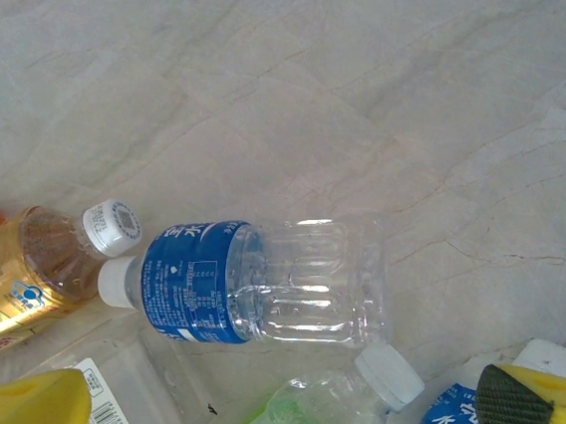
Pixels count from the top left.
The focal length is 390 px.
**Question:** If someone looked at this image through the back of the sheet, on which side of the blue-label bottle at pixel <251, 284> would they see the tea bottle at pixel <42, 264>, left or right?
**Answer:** right

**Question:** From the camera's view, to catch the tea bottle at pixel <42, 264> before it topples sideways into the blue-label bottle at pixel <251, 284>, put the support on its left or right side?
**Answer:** right

